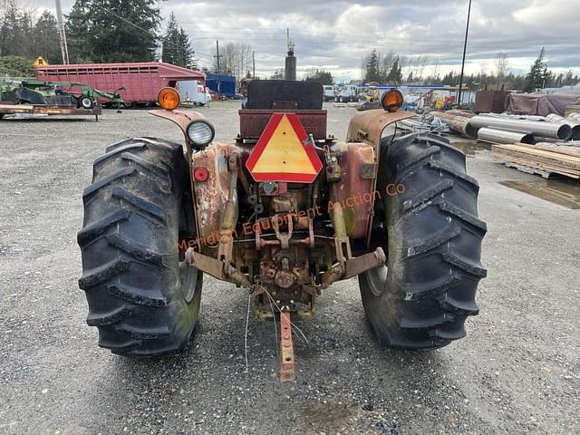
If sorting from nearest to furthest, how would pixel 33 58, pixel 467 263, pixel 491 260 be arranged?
pixel 467 263 → pixel 491 260 → pixel 33 58

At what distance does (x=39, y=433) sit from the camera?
2.34 meters

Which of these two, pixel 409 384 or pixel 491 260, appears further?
pixel 491 260

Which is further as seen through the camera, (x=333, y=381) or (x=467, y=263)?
(x=333, y=381)

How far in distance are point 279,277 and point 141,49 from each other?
133 ft

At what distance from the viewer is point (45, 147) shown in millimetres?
12398

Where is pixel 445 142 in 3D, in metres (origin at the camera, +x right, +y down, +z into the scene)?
(1.11, -0.53, 2.93)

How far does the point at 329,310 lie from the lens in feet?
12.2

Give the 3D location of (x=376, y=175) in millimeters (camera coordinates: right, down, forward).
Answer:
(566, -276, 2695)

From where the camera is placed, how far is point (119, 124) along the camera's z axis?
18906 millimetres

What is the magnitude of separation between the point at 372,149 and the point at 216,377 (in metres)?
1.87

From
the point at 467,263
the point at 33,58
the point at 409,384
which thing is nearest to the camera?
the point at 467,263

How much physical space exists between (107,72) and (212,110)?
7.64m

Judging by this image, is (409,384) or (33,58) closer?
(409,384)

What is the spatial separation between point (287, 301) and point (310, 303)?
0.16 meters

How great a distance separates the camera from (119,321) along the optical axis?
7.46ft

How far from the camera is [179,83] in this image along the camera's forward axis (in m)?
32.2

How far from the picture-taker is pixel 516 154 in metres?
11.3

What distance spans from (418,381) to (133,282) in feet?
6.50

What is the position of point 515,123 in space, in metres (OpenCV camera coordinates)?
(7.83, -3.26, 14.33)

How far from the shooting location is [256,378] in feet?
9.27

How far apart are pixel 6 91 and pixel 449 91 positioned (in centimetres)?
3572

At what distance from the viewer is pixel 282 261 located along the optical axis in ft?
8.96
